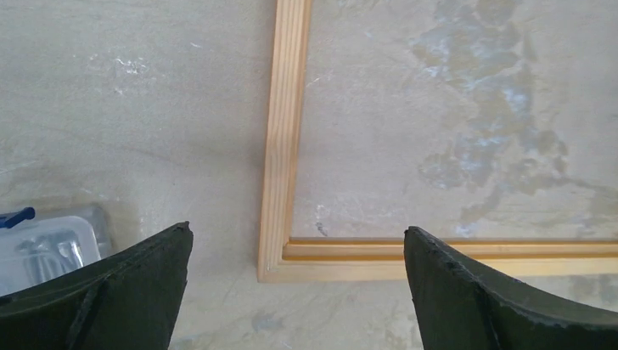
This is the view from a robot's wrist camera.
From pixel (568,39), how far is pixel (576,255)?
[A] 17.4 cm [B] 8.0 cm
[A]
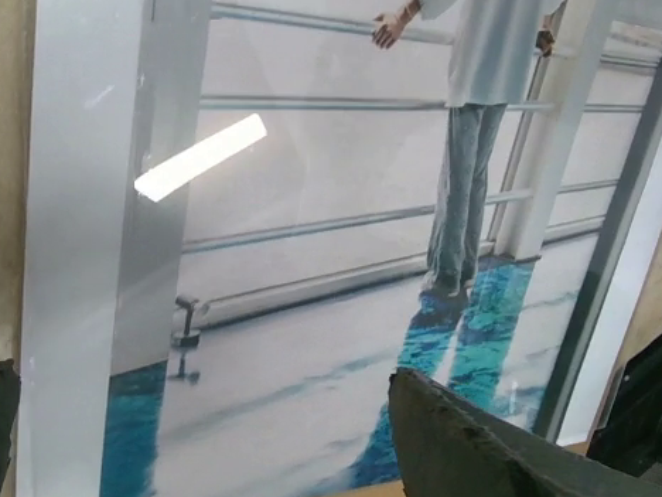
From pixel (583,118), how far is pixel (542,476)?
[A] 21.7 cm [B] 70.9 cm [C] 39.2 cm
[A]
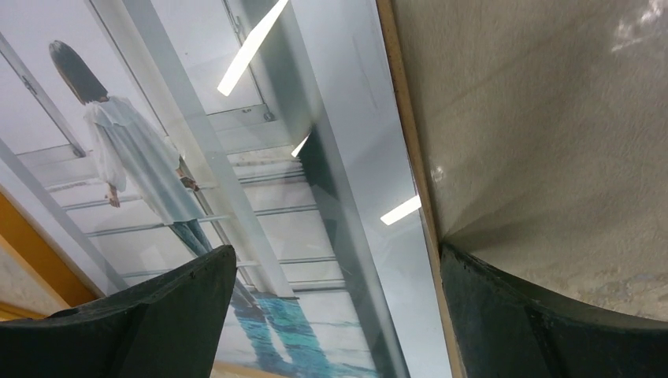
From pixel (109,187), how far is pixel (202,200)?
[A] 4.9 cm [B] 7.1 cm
[B]
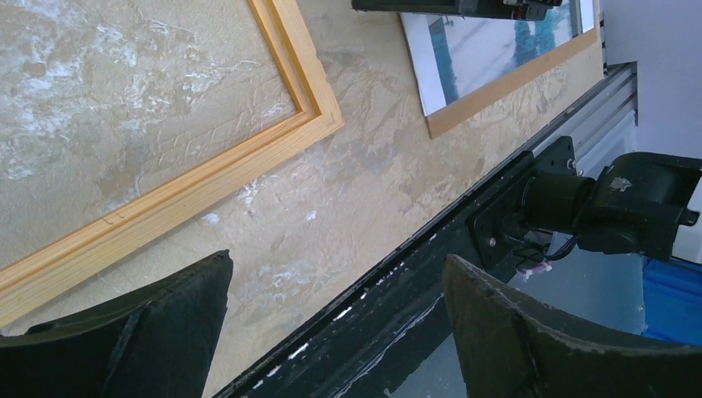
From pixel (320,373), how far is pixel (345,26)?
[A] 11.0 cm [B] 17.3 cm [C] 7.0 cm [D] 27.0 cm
[D]
